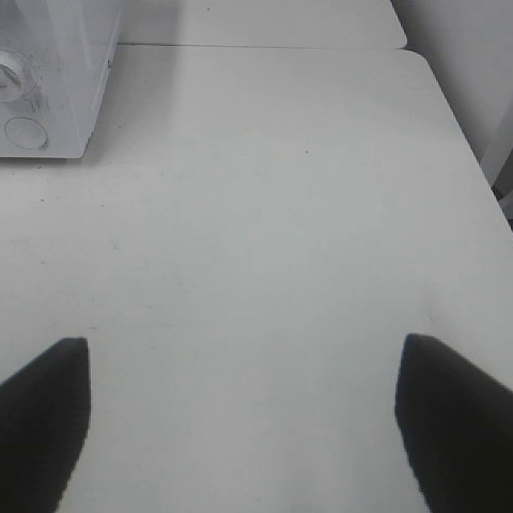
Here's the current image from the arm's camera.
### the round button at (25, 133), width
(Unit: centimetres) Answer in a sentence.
To grasp the round button at (25, 133), the gripper must open about 3.6 cm.

